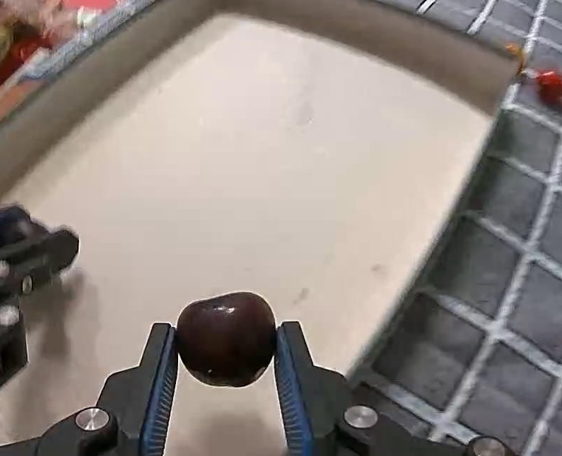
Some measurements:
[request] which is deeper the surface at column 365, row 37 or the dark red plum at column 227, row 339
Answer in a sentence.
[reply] The surface at column 365, row 37, it's more distant.
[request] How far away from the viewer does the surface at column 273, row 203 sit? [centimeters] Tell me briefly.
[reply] Around 19.0 centimeters.
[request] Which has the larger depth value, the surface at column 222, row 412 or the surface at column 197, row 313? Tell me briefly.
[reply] The surface at column 222, row 412, by depth.
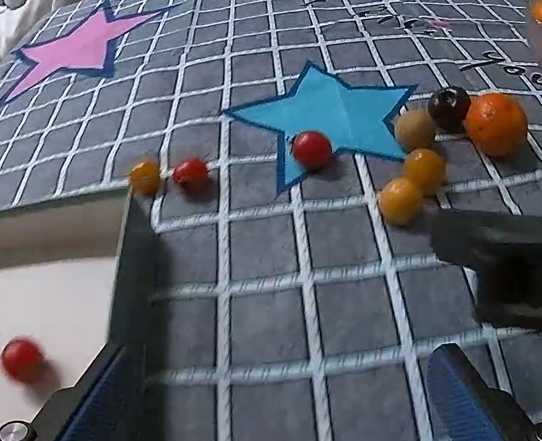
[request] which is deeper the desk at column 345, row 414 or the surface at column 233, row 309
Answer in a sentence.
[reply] The surface at column 233, row 309, it's more distant.
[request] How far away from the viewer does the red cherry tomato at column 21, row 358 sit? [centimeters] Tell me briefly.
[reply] Around 15.6 centimeters.
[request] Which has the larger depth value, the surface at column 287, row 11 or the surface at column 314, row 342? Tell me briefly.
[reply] The surface at column 287, row 11, by depth.
